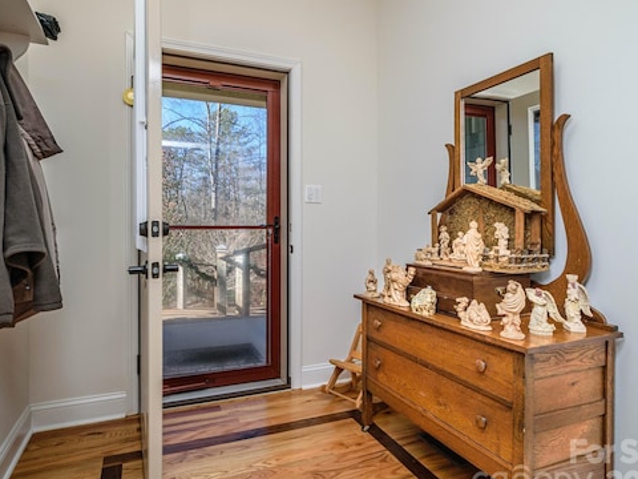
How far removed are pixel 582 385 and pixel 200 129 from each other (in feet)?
7.14

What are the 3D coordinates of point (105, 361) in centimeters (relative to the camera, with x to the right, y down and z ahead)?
(-114, 64, 185)

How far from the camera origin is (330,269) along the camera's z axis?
243 centimetres

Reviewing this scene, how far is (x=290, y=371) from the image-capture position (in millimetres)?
2365

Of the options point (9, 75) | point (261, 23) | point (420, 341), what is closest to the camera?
point (9, 75)

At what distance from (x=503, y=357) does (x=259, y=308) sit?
5.10 ft

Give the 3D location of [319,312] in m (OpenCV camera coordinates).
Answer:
(-0.01, 0.47, 2.41)

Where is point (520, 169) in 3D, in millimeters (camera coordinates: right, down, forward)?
(852, -301, 1674)

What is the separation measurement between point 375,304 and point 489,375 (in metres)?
0.62

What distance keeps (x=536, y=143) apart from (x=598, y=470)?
1.19 metres

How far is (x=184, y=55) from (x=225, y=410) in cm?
203

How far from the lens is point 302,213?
2319mm

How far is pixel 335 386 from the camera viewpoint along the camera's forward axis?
2.42 metres

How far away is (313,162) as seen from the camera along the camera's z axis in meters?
2.34

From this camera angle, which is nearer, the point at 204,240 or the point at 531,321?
the point at 531,321

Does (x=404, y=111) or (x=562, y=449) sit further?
(x=404, y=111)

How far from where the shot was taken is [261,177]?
2405 millimetres

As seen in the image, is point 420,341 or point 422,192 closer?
point 420,341

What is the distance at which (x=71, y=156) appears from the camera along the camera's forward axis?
1729mm

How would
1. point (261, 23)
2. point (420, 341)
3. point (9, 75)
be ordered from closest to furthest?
point (9, 75) < point (420, 341) < point (261, 23)

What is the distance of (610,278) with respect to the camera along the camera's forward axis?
55.2 inches

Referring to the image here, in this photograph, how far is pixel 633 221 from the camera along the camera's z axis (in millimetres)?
1333

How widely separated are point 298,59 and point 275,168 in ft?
2.26
